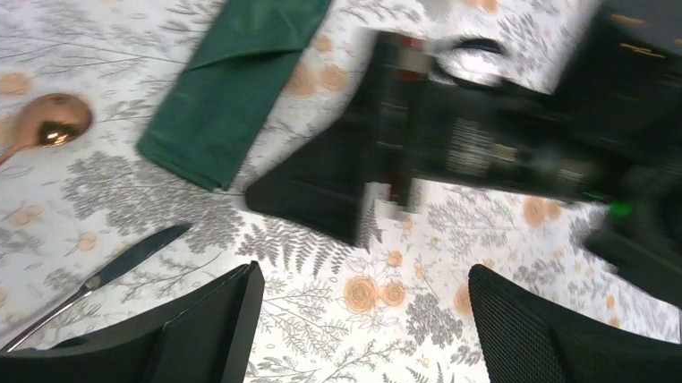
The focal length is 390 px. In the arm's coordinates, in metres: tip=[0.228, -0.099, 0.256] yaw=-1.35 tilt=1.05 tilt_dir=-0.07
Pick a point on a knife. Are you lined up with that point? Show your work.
Knife: at (122, 265)
Going straight down, the gripper lands at: (250, 262)
Error right in the picture: about -0.106 m
Error up in the picture: about -0.002 m
Picture right, in the arm's axes = (cos(yaw), sin(yaw)) = (cos(-1.35), sin(-1.35)) = (0.219, -0.976)
Picture up, in the arm's axes = (-sin(yaw), cos(yaw)) = (0.976, 0.219)
Move = error right * picture right + error up * picture up = -0.106 * (0.219, -0.976) + (-0.002) * (0.976, 0.219) = (-0.025, 0.103) m
New position = tip + move = (0.228, -0.099) + (-0.025, 0.103) = (0.203, 0.004) m
Distance to move = sqrt((-0.025)^2 + 0.103^2) = 0.106 m
Lined up (within 0.02 m)? 0.106 >= 0.02, so no
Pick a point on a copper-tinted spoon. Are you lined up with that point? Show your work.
Copper-tinted spoon: at (41, 121)
Going straight down, the gripper lands at: (250, 262)
Error right in the picture: about -0.165 m
Error up in the picture: about 0.110 m
Picture right, in the arm's axes = (cos(yaw), sin(yaw)) = (cos(-1.35), sin(-1.35)) = (0.219, -0.976)
Picture up, in the arm's axes = (-sin(yaw), cos(yaw)) = (0.976, 0.219)
Move = error right * picture right + error up * picture up = -0.165 * (0.219, -0.976) + 0.110 * (0.976, 0.219) = (0.071, 0.185) m
New position = tip + move = (0.228, -0.099) + (0.071, 0.185) = (0.299, 0.086) m
Distance to move = sqrt(0.071^2 + 0.185^2) = 0.198 m
Lined up (within 0.02 m)? 0.198 >= 0.02, so no
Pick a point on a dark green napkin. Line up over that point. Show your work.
Dark green napkin: at (229, 89)
Going straight down, the gripper lands at: (250, 262)
Error right in the picture: about -0.029 m
Error up in the picture: about 0.160 m
Picture right, in the arm's axes = (cos(yaw), sin(yaw)) = (cos(-1.35), sin(-1.35)) = (0.219, -0.976)
Picture up, in the arm's axes = (-sin(yaw), cos(yaw)) = (0.976, 0.219)
Move = error right * picture right + error up * picture up = -0.029 * (0.219, -0.976) + 0.160 * (0.976, 0.219) = (0.150, 0.063) m
New position = tip + move = (0.228, -0.099) + (0.150, 0.063) = (0.378, -0.036) m
Distance to move = sqrt(0.150^2 + 0.063^2) = 0.163 m
Lined up already (within 0.02 m)? 0.163 >= 0.02, so no
